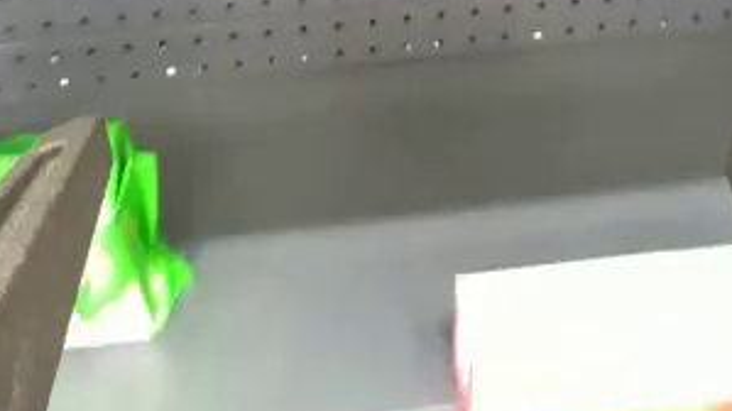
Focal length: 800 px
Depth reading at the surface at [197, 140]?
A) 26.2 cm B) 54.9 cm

B

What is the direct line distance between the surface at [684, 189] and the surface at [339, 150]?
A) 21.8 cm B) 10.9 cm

A

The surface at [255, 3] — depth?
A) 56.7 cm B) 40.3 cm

A

